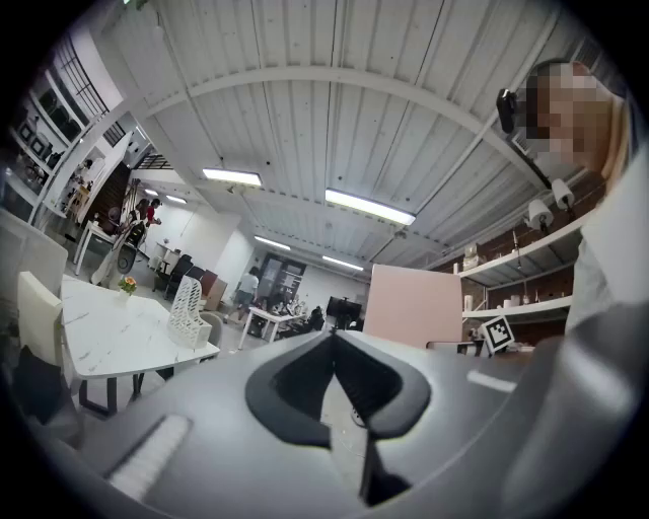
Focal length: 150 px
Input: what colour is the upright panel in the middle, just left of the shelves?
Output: it's a pale pink colour.
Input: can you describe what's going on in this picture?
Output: it's a wide fisheye view of a large indoor workspace with a corrugated metal ceiling and strip lights. there's a table with a small flower pot on the left, shelves on the right, and the gripper's dark jaws in the foreground. a person wearing headgear is close by on the right, and someone else is further back in the room.
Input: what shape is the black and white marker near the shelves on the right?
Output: a square, tilted to one side
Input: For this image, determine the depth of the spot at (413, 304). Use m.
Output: 0.35 meters
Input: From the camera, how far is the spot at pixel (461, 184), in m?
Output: 1.42 meters
